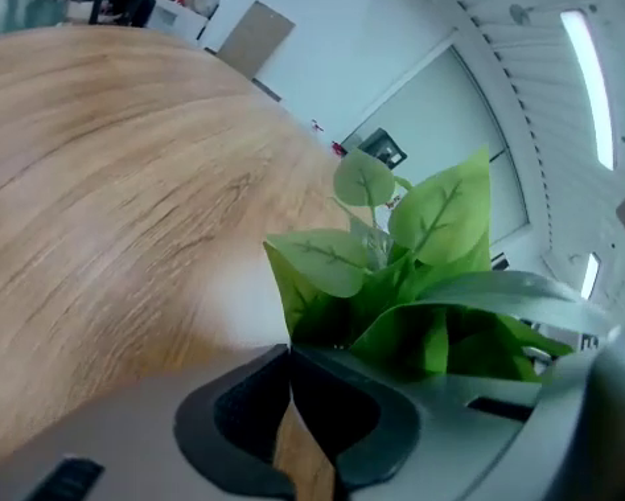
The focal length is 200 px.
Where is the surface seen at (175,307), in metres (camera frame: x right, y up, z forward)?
(-0.105, -0.045, 0.129)

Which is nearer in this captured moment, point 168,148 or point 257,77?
point 168,148

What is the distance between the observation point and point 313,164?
1.753 feet

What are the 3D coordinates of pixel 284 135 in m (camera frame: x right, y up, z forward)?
(-0.072, 0.321, 0.505)

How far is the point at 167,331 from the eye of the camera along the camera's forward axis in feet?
0.383

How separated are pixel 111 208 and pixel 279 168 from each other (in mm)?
302

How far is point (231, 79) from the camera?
50.3 centimetres

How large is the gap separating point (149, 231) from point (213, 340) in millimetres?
108

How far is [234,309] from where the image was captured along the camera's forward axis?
0.166 metres

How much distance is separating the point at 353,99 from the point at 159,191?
2.909m

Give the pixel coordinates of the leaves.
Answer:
(423, 271)

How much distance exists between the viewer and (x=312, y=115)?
2.403 meters

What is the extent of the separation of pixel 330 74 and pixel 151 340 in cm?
302.1

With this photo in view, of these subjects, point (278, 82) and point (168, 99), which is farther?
point (278, 82)

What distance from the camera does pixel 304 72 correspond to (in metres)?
2.032

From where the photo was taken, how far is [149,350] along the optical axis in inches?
3.99

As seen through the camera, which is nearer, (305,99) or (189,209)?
(189,209)

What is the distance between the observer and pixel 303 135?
641 mm
